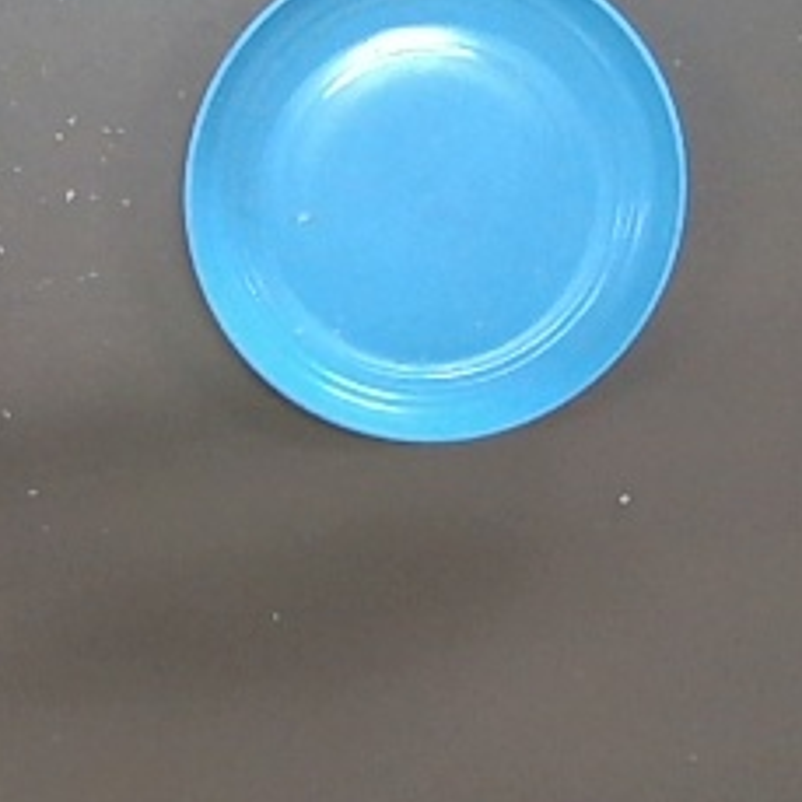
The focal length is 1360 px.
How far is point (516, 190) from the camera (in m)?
0.55
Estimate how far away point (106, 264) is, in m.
0.56
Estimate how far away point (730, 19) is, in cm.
54.5
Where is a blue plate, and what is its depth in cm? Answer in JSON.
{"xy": [439, 141], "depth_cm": 54.4}
